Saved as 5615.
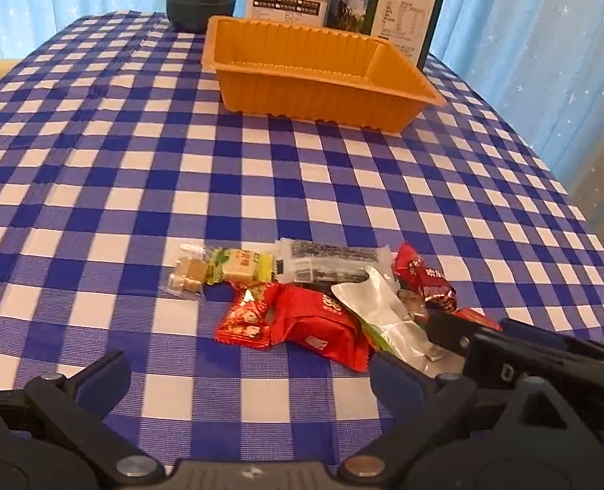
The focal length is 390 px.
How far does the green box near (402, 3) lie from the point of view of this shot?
50.3 centimeters
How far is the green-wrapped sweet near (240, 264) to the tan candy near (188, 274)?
3.7 centimeters
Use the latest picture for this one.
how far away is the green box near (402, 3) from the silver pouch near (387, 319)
50.5 centimeters
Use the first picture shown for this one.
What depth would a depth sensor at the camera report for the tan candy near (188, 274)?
25.0 centimeters
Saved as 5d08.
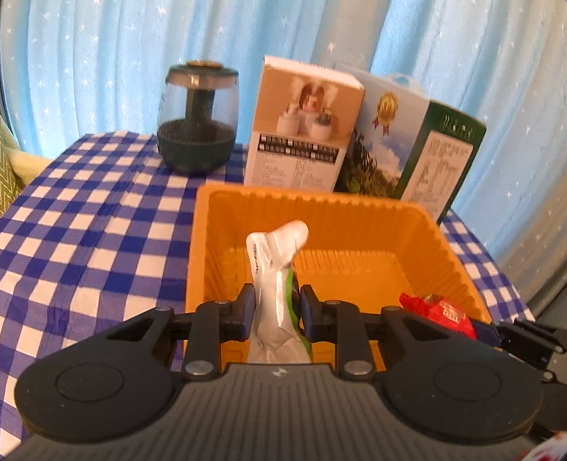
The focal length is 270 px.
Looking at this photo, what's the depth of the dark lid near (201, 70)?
31.2 centimeters
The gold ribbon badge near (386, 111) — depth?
31.5 centimeters
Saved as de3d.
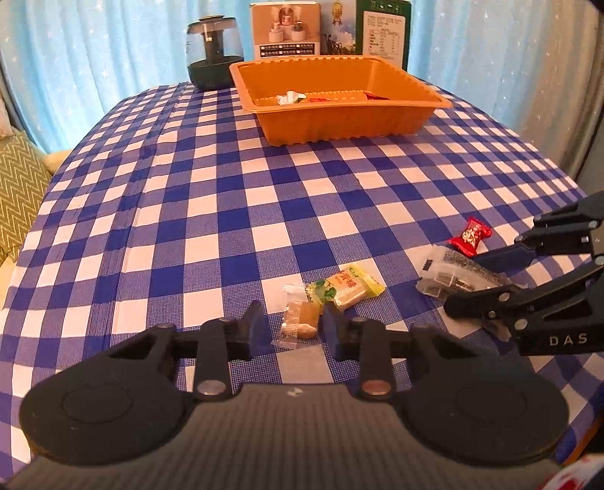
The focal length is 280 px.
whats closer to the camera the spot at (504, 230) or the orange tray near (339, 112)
The spot at (504, 230)
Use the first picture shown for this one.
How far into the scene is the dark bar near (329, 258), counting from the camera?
27.2 centimeters
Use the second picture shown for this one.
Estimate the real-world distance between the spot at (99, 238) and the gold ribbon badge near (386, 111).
38.6 centimeters
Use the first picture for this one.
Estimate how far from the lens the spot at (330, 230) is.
32.2 centimeters
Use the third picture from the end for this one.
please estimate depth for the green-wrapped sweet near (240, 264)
26.5 centimeters
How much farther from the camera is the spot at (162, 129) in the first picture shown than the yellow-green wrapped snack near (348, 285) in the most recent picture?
19.7 centimeters
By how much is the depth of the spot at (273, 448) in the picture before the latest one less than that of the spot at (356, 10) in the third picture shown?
32.9 centimeters
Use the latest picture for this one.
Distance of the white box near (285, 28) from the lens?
43.9 centimeters
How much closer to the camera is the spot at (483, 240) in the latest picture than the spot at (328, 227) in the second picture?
7.9 centimeters
